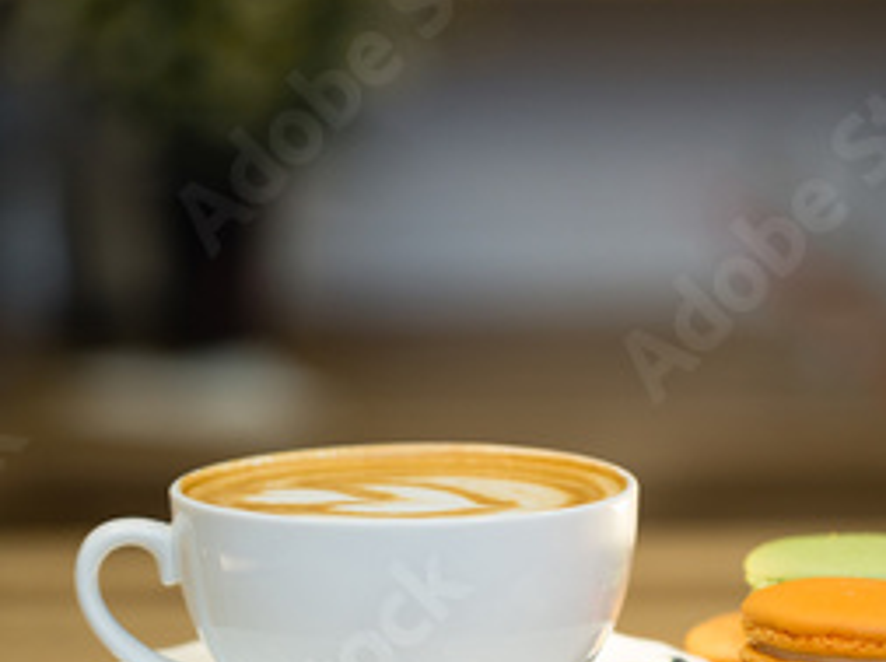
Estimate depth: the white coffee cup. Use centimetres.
I'd say 72 centimeters.
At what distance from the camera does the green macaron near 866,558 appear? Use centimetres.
Maybe 81 centimeters.
